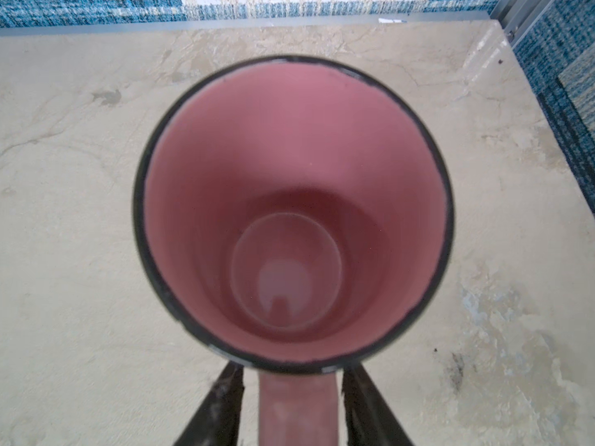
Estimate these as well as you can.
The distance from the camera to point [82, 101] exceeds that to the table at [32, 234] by 36 mm.
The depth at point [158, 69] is 233 mm.
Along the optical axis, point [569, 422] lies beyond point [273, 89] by 77 mm.
